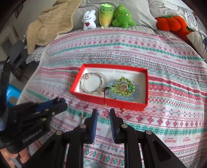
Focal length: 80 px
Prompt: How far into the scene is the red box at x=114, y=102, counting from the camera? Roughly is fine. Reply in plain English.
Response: The distance from the camera to the red box at x=114, y=102 is 7in.

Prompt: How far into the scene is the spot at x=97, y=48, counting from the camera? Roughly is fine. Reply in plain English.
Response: The distance from the camera to the spot at x=97, y=48 is 13in.

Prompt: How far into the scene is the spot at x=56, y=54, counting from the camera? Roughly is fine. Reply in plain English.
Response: The distance from the camera to the spot at x=56, y=54 is 16in.

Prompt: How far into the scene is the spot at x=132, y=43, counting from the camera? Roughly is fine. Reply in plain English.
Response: The distance from the camera to the spot at x=132, y=43 is 11in.

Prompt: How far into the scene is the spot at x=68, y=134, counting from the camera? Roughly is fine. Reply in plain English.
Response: The distance from the camera to the spot at x=68, y=134 is 3in.

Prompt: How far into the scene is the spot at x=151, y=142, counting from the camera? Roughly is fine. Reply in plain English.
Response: The distance from the camera to the spot at x=151, y=142 is 2in.

